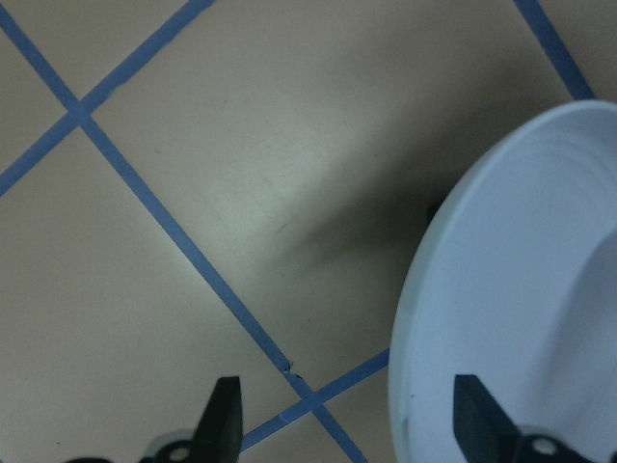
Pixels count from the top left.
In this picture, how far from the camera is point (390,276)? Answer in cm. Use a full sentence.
In camera coordinates, point (390,276) has a depth of 27.3 centimetres.
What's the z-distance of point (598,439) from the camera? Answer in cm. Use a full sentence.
Looking through the camera, point (598,439) is about 23.4 centimetres away.
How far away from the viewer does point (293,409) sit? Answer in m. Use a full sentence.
Point (293,409) has a depth from the camera of 0.302 metres.
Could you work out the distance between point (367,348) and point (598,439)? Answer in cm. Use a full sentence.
The direct distance between point (367,348) and point (598,439) works out to 13.1 centimetres.
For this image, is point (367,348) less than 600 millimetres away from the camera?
yes
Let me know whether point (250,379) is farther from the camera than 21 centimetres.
yes
